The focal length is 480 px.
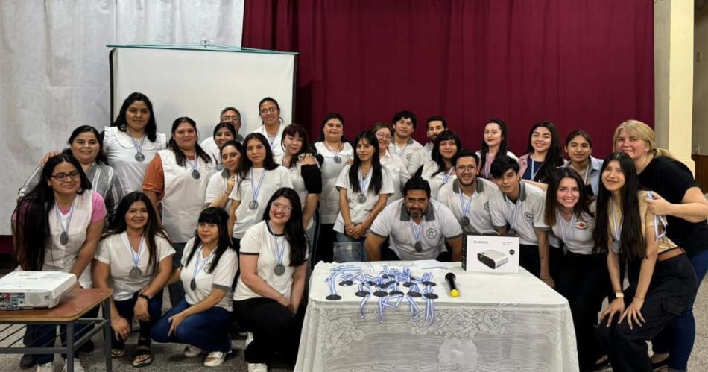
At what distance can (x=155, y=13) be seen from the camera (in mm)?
4480

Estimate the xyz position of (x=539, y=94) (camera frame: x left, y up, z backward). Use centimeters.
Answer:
(-181, 90, -470)

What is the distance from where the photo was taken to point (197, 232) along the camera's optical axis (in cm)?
271

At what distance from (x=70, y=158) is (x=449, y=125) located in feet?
10.9

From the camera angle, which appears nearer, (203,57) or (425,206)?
(425,206)

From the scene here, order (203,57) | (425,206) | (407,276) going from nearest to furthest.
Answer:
1. (407,276)
2. (425,206)
3. (203,57)

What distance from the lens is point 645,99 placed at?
4.70 metres

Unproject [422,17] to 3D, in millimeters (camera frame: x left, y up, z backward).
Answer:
(-667, 1631, -4641)

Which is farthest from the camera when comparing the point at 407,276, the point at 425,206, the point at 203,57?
the point at 203,57

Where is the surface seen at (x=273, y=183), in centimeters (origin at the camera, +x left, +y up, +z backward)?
(49, 1, -291)

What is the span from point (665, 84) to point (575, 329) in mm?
3320

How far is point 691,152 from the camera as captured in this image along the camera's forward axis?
5.84 m

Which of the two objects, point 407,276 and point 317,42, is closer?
point 407,276

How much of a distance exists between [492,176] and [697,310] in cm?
208

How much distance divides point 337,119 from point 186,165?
106 centimetres

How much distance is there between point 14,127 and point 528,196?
4.48m

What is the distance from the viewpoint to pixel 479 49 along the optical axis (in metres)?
4.68

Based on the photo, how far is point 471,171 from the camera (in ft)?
9.53

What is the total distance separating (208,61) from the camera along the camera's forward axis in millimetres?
4160

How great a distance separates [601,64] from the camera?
470cm

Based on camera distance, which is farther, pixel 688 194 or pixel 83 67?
pixel 83 67

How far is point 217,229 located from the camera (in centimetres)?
262

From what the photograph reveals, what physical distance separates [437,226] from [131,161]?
2.03 meters
